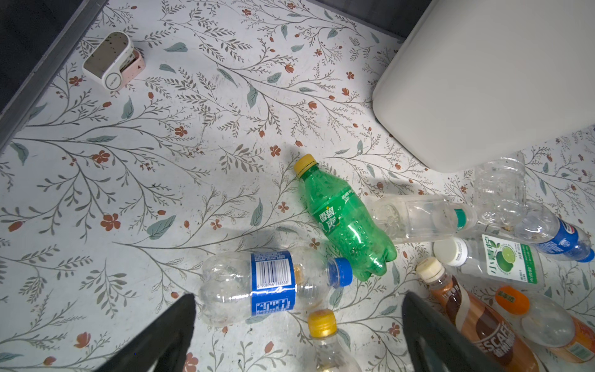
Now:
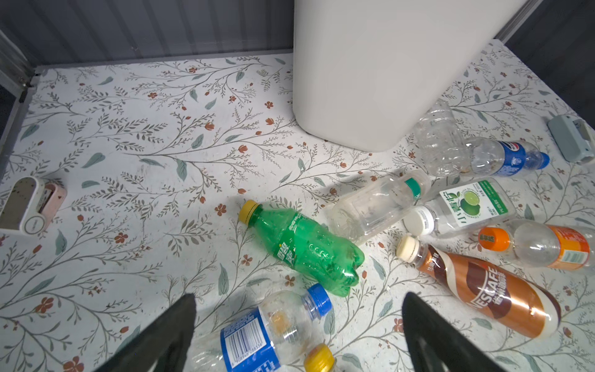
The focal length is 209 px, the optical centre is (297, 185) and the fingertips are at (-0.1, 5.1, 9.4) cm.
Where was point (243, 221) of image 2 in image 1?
[294, 171]
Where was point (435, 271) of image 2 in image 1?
[449, 301]
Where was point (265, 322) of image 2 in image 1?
[294, 266]
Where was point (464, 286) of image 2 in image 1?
[471, 326]
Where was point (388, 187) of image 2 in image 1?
[439, 206]
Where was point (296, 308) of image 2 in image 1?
[313, 269]
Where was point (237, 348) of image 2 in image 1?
[265, 275]
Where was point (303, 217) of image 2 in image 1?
[355, 194]
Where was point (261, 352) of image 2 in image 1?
[285, 288]
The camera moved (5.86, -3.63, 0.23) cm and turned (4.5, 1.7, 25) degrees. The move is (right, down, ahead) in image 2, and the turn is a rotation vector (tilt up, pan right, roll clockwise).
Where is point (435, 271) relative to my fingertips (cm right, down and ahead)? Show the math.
Same point in image 1: (449, 301)
Lens distortion: small, but non-square pixels can throw off triangulation
Estimated depth ≈ 26.8 cm
Right of the camera ≈ 17.7 cm
Down from the camera ≈ 10.3 cm
Offset = (right, down, depth) - fingertips = (17.7, 10.3, 26.8) - (-0.1, 5.1, 9.4) = (17.8, 5.2, 17.4) cm
If I closed now, would that point be between the fingertips? no
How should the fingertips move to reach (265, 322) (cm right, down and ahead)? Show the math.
Same point in image 1: (294, 266)
Lens distortion: small
Without the rotation = (294, 266) rotated by (-4.5, -1.7, -25) degrees = (327, 280)
Parallax in x = 327 - 265 = 62 px
Pixels from centre = 327 - 297 = 30 px
Depth = (focal length * move right - pixels from centre * move ahead) / parallax = (209 * 5.86 - 30 * 0.23) / 62 = (1224.74 - 6.9) / 62 = 1217.84 / 62 = 19.6 cm
Right of the camera ≈ -3.1 cm
Down from the camera ≈ 12.0 cm
Offset = (right, down, depth) - fingertips = (-3.1, 12.0, 19.6) - (-0.1, 5.1, 9.4) = (-3.0, 6.9, 10.2) cm
If I closed now, would that point be between the fingertips? no
